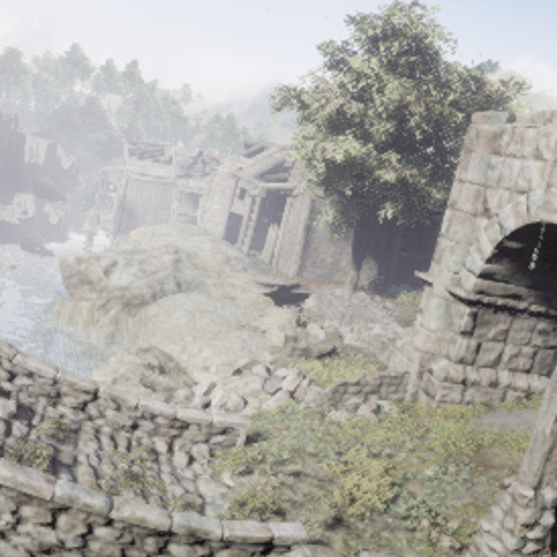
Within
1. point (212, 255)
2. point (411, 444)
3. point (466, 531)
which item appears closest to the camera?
point (466, 531)

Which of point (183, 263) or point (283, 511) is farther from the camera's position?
point (183, 263)

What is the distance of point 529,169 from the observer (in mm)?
12297

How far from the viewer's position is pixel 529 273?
1332 cm

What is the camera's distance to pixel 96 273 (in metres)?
23.7

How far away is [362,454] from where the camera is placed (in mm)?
11452

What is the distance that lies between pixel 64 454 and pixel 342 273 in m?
30.0

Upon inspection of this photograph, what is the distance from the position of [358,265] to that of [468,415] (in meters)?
20.9

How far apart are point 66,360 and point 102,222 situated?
49827mm

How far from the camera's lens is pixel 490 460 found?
1111cm

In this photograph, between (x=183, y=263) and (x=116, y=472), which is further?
(x=183, y=263)

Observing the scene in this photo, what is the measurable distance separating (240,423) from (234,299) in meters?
12.9

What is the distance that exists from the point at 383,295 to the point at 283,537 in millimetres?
24681

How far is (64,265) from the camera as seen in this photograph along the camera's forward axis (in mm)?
23795

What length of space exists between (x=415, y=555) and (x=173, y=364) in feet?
30.2

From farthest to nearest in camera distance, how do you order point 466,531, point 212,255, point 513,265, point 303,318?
point 212,255 > point 303,318 > point 513,265 > point 466,531

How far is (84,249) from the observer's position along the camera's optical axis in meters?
52.2

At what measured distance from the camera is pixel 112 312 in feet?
76.3

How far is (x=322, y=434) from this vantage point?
41.3 feet

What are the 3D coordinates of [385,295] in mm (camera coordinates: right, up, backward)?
(5331, -950, -31909)

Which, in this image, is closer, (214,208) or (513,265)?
(513,265)

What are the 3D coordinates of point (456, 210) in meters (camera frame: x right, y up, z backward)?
(3.88, 1.43, -14.05)

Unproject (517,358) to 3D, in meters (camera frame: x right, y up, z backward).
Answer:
(5.31, -1.81, -14.00)
